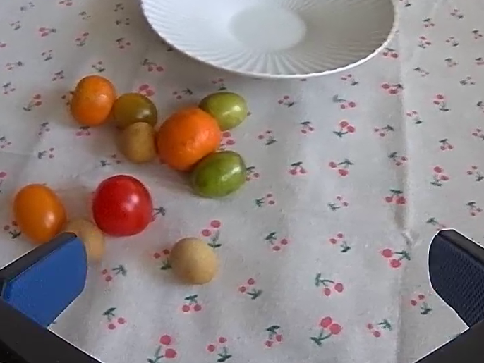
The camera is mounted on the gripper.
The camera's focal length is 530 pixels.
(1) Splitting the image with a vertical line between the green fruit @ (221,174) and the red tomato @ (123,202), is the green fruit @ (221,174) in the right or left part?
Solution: right
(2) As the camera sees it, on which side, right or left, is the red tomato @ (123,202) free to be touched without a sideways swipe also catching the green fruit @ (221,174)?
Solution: left
